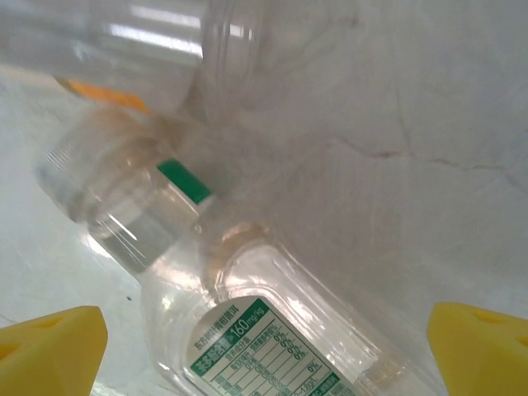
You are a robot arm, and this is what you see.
Say how far the tool tip is from the white label seen at x=246, y=351. -> Approximately 67 millimetres.
